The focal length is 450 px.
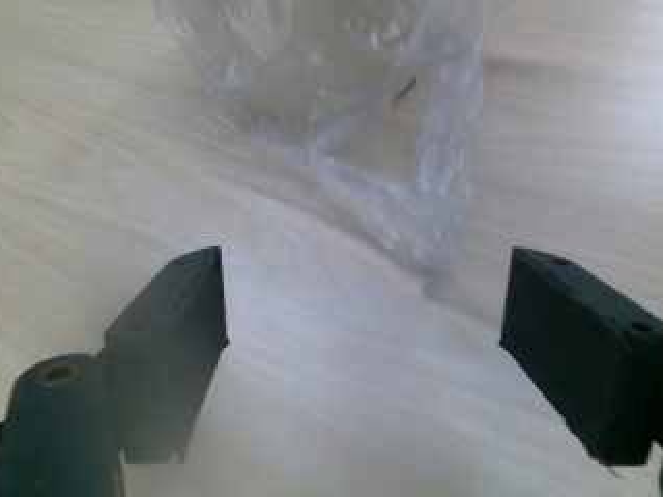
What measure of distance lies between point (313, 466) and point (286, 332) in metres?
0.055

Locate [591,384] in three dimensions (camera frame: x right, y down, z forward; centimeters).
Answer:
(4.3, 2.2, 7.5)

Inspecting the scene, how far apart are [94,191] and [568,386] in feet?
0.843

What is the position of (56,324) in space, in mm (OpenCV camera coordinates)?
(-132, 36, 213)

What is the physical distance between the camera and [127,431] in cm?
6.9

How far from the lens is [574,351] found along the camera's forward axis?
0.079m

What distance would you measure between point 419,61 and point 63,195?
21.0cm

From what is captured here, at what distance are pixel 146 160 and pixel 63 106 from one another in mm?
96

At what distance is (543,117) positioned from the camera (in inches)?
9.51

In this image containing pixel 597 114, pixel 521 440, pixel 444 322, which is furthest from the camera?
pixel 597 114

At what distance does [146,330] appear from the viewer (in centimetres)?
6.9

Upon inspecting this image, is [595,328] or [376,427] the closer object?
[595,328]

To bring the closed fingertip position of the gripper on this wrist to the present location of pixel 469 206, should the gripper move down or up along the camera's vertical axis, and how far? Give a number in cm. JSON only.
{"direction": "up", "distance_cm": 2.7}

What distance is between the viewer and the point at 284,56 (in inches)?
8.06

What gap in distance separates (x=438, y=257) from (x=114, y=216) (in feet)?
0.568

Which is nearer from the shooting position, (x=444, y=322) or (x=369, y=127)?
(x=444, y=322)

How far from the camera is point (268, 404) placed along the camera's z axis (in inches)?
7.12

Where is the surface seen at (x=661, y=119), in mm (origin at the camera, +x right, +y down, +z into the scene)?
(168, -66, 230)

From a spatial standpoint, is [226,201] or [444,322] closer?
[444,322]

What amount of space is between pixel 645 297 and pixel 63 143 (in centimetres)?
32.6

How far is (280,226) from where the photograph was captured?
0.741 feet

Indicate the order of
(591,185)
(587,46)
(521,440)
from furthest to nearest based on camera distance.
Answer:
(587,46), (591,185), (521,440)

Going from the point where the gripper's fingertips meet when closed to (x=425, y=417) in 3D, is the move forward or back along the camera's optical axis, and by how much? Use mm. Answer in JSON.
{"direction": "forward", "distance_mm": 59}

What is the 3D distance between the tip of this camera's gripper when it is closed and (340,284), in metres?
0.093

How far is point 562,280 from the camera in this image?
84 mm

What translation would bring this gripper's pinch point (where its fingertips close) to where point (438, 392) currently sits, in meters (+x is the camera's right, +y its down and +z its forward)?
(0.034, 0.050, 0.063)

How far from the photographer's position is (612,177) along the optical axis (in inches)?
8.52
